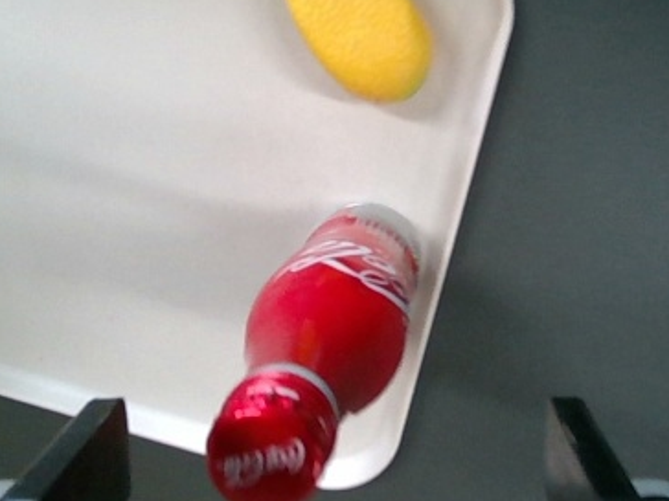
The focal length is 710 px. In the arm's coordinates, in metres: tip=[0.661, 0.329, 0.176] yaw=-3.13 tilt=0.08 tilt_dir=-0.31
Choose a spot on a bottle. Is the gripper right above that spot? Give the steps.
Bottle: at (326, 344)
Spot straight below the gripper: (360, 317)
Offset right in the picture ≈ -0.008 m
Offset up in the picture ≈ -0.003 m
Picture right, in the arm's axes = (cos(yaw), sin(yaw)) = (cos(-3.13), sin(-3.13)) = (-1.000, -0.012)
Picture up, in the arm's axes = (-sin(yaw), cos(yaw)) = (0.012, -1.000)
Move = offset right * picture right + offset up * picture up = -0.008 * (-1.000, -0.012) + (-0.003) * (0.012, -1.000) = (0.008, 0.003) m
Target = tip + move = (0.661, 0.329) + (0.008, 0.003) = (0.669, 0.332) m
Distance to move = sqrt(0.008^2 + 0.003^2) = 0.009 m
Lined up (within 0.02 m)? 0.009 < 0.02, so yes
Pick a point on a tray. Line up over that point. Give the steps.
Tray: at (52, 149)
Spot straight below the gripper: (360, 317)
Offset right in the picture ≈ -0.164 m
Offset up in the picture ≈ 0.045 m
Picture right, in the arm's axes = (cos(yaw), sin(yaw)) = (cos(-3.13), sin(-3.13)) = (-1.000, -0.012)
Picture up, in the arm's axes = (-sin(yaw), cos(yaw)) = (0.012, -1.000)
Move = offset right * picture right + offset up * picture up = -0.164 * (-1.000, -0.012) + 0.045 * (0.012, -1.000) = (0.165, -0.043) m
Target = tip + move = (0.661, 0.329) + (0.165, -0.043) = (0.826, 0.286) m
Distance to move = sqrt(0.165^2 + (-0.043)^2) = 0.171 m
Lined up before moving (within 0.02 m)? 0.171 >= 0.02, so no
